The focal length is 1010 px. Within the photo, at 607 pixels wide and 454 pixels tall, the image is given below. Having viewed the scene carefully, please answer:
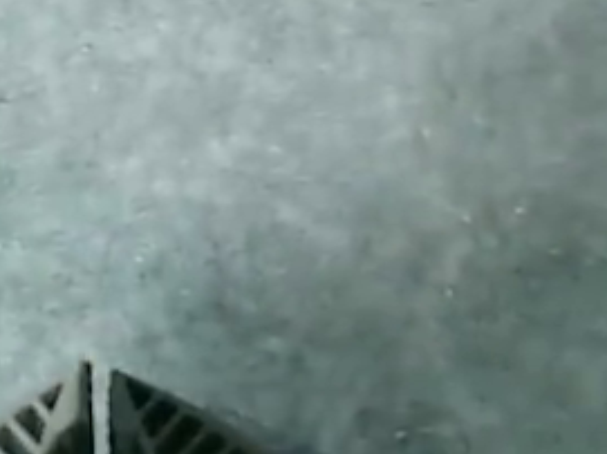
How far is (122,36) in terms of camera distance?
6.64 inches

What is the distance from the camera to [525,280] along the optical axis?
0.154 metres

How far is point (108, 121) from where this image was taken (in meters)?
0.166

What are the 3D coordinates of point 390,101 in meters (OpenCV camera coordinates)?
(0.014, -0.020, 0.162)

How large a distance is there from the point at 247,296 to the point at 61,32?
57 millimetres

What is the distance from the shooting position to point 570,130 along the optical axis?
158 millimetres

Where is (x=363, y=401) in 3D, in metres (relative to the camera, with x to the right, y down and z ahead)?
(0.009, 0.026, 0.152)

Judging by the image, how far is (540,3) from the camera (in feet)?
0.536

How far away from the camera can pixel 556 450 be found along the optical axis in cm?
14.8

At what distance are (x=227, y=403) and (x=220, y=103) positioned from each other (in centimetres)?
4.8

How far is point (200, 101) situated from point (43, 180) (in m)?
0.029

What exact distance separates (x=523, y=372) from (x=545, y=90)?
43mm

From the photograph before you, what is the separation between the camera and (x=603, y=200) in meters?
0.156

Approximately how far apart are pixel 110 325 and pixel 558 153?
7.3 cm

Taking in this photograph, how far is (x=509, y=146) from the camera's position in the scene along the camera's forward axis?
159 millimetres

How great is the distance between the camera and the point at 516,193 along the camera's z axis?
0.515 feet

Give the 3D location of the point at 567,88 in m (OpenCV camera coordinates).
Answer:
(0.039, -0.021, 0.160)

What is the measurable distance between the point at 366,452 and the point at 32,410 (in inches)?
2.09
